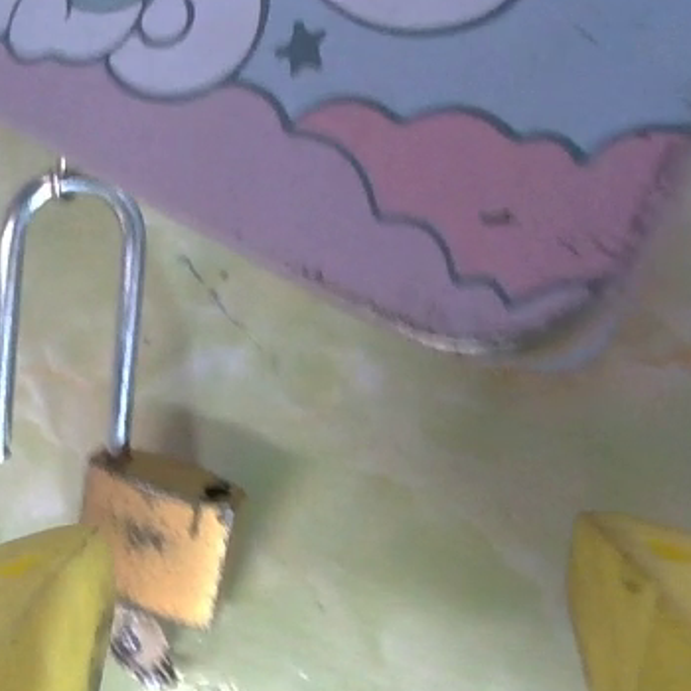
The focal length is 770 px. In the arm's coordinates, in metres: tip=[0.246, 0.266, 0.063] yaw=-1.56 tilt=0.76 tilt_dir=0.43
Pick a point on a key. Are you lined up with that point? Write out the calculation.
Key: pixel (139, 646)
Where the gripper would land, going straight down: (439, 519)
Gap right in the picture: about -0.062 m
Gap up in the picture: about -0.025 m
Picture right, in the arm's axes = (cos(yaw), sin(yaw)) = (cos(-1.56), sin(-1.56)) = (0.011, -1.000)
Picture up, in the arm's axes = (-sin(yaw), cos(yaw)) = (1.000, 0.011)
Move = gap right * picture right + gap up * picture up = -0.062 * (0.011, -1.000) + (-0.025) * (1.000, 0.011) = (-0.026, 0.062) m
Goal = tip + move = (0.246, 0.266) + (-0.026, 0.062) = (0.220, 0.328) m
Distance to move = sqrt((-0.026)^2 + 0.062^2) = 0.067 m
Lined up (within 0.02 m)? 0.067 >= 0.02, so no
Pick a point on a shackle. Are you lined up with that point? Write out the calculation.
Shackle: pixel (131, 334)
Where the gripper would land, going straight down: (439, 519)
Gap right in the picture: about -0.063 m
Gap up in the picture: about 0.037 m
Picture right, in the arm's axes = (cos(yaw), sin(yaw)) = (cos(-1.56), sin(-1.56)) = (0.011, -1.000)
Picture up, in the arm's axes = (-sin(yaw), cos(yaw)) = (1.000, 0.011)
Move = gap right * picture right + gap up * picture up = -0.063 * (0.011, -1.000) + 0.037 * (1.000, 0.011) = (0.036, 0.063) m
Goal = tip + move = (0.246, 0.266) + (0.036, 0.063) = (0.282, 0.329) m
Distance to move = sqrt(0.036^2 + 0.063^2) = 0.073 m
Lined up (within 0.02 m)? 0.073 >= 0.02, so no
